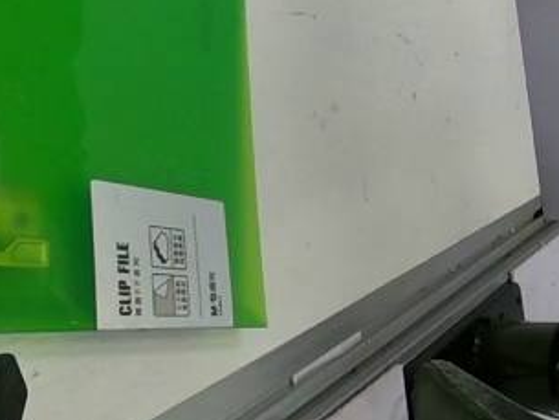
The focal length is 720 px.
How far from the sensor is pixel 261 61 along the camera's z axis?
35.3 centimetres

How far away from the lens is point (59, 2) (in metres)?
0.26

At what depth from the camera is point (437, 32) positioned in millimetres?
517

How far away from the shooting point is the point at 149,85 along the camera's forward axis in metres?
0.29

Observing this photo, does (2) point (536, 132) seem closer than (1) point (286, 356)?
No

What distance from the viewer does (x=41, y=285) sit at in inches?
9.09

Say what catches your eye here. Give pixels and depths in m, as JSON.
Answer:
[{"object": "rail", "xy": [255, 415], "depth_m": 0.338}]

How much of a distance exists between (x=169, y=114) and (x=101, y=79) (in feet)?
0.11

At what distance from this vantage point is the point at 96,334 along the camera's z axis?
0.26 m

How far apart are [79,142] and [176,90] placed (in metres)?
0.06

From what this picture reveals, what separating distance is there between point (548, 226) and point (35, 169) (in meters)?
0.59

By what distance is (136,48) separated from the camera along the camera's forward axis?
0.932ft

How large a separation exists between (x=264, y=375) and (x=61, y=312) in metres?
0.13

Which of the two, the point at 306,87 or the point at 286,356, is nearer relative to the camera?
the point at 286,356

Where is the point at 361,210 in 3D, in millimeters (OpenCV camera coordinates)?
(46, 1, 416)

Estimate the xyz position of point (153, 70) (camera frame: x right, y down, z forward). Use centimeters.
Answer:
(-5.0, -5.4, 29.0)

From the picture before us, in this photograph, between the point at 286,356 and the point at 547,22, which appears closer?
the point at 286,356

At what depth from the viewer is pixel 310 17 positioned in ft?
1.28
